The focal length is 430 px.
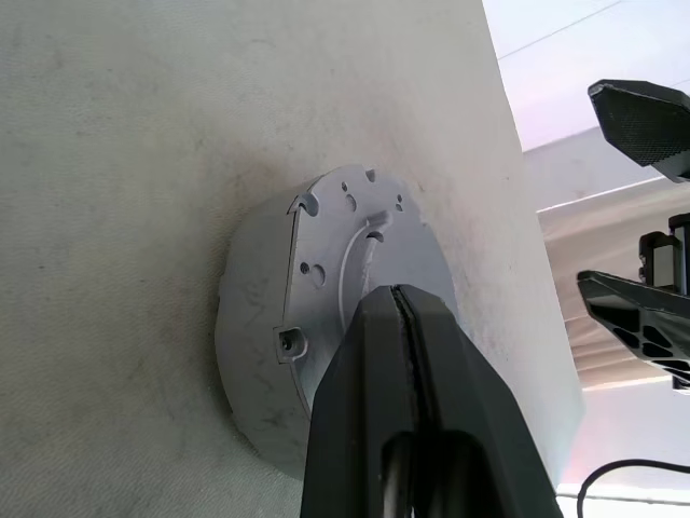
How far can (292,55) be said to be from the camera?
6.94 inches

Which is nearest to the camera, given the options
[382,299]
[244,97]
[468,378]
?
[468,378]

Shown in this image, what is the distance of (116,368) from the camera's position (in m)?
0.09

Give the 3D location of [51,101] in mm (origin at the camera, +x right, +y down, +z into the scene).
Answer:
(-66, -36, 95)

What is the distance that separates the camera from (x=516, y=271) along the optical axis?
0.42 meters

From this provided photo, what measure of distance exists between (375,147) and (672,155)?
12.8 cm

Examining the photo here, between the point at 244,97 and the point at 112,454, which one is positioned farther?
the point at 244,97

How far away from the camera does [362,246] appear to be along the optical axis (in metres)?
0.12

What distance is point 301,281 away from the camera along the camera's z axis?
96 millimetres

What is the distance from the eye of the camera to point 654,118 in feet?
0.52

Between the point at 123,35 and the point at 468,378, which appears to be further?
the point at 123,35

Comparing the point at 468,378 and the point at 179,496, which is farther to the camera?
the point at 179,496

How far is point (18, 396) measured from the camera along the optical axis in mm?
79

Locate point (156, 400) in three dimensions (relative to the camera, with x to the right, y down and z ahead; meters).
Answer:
(-0.044, 0.032, 0.099)

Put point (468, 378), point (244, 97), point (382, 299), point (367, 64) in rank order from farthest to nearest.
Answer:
point (367, 64) → point (244, 97) → point (382, 299) → point (468, 378)

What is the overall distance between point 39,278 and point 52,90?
43mm

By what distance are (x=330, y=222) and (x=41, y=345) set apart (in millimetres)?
67

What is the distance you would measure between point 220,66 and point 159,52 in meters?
0.02

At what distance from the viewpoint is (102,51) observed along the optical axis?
10.6cm

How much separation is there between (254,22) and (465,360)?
149 millimetres

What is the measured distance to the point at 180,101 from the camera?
0.12 metres

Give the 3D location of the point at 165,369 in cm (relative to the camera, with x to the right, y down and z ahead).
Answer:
(-4.3, 2.6, 10.3)

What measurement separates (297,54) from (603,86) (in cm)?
12.0
